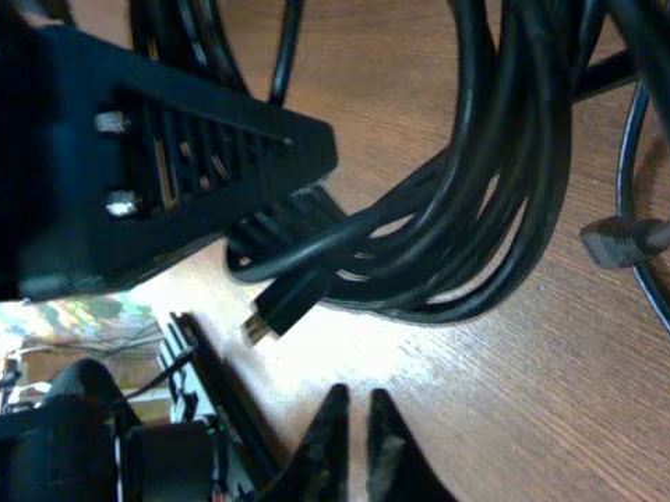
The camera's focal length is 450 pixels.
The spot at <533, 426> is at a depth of 7 inches.
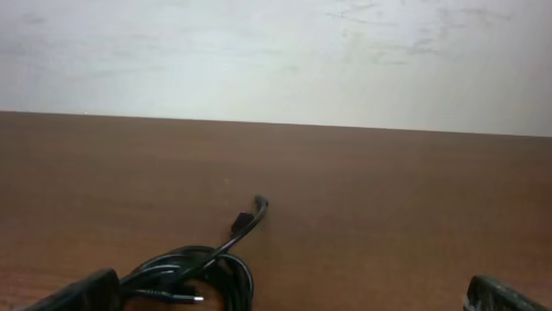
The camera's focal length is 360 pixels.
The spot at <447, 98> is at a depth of 22 inches.
